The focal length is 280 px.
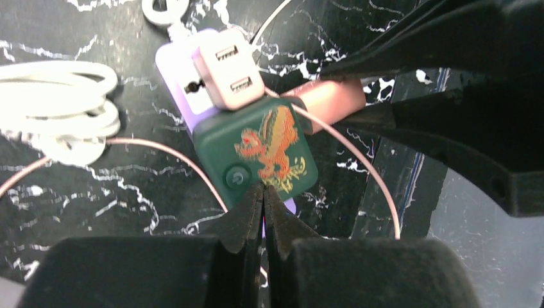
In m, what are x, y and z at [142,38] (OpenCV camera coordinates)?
(-0.089, -0.085, 0.197)

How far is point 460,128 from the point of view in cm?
12.9

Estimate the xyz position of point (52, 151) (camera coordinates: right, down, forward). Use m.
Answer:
(-0.127, -0.003, 0.163)

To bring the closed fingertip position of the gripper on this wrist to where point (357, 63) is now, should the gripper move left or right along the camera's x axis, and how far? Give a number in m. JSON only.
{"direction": "right", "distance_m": 0.051}

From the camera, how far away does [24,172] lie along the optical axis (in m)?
0.18

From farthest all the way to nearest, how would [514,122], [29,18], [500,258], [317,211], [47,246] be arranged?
[500,258] > [317,211] > [47,246] > [29,18] > [514,122]

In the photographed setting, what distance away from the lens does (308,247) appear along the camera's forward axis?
3.4cm

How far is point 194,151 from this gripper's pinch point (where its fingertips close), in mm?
96

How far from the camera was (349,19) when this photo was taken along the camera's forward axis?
0.26m

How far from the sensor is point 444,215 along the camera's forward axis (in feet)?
1.18

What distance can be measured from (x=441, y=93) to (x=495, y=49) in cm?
9.7

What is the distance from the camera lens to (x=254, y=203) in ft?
0.37

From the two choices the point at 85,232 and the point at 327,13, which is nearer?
the point at 85,232

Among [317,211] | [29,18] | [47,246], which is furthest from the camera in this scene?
[317,211]

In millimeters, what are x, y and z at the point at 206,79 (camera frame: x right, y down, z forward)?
(-35, -45, 162)

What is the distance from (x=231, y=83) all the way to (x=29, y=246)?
0.602 feet

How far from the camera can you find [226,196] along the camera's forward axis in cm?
14.8

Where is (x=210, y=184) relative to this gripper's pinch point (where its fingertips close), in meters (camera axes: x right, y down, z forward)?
(-0.045, 0.006, 0.084)

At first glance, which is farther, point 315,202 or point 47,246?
point 315,202

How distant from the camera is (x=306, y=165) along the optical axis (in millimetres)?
156

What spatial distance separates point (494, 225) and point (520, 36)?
17.77 inches

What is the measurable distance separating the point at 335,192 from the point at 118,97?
21.3 cm

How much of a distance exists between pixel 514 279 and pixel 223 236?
599 millimetres

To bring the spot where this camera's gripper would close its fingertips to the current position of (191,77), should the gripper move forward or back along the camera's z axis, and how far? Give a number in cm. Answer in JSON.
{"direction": "forward", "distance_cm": 3.6}

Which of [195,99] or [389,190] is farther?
[389,190]

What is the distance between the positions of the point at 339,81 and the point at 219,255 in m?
0.15

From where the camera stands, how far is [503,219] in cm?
41.6
